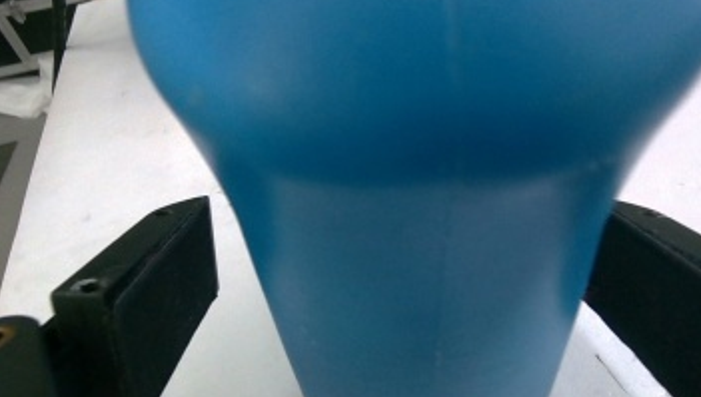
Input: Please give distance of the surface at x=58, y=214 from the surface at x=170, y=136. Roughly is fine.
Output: It comes to 8 centimetres.
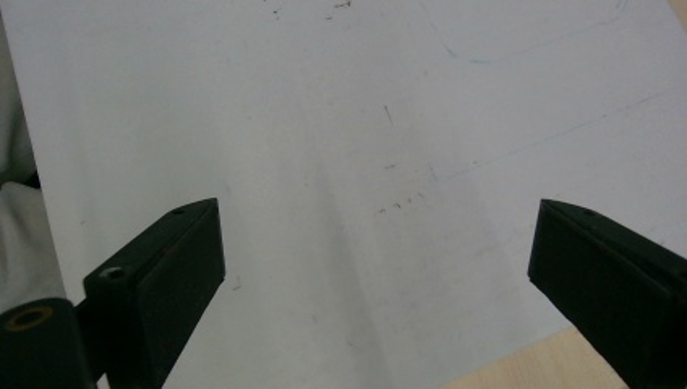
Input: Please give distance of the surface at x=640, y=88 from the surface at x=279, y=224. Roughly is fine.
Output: It comes to 30 centimetres.
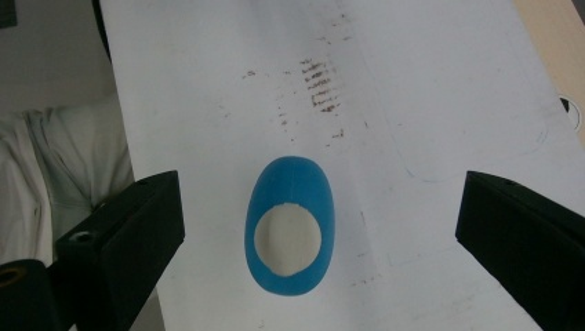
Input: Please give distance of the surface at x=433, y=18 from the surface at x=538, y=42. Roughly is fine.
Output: It comes to 13 centimetres.
